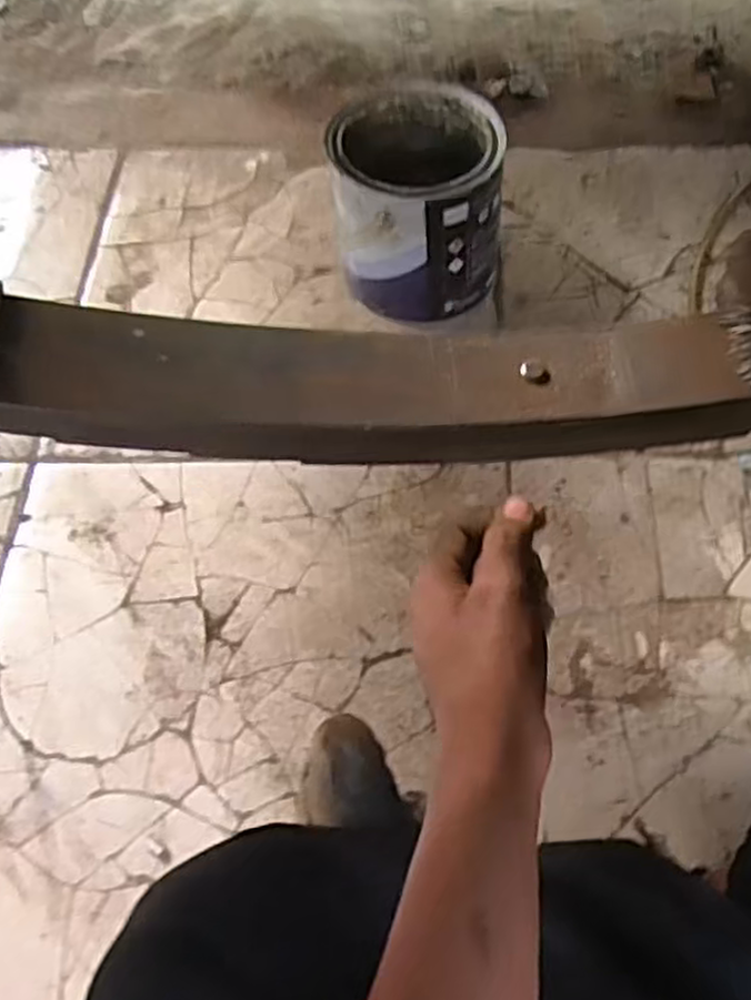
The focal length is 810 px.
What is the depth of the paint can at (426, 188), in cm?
74.8
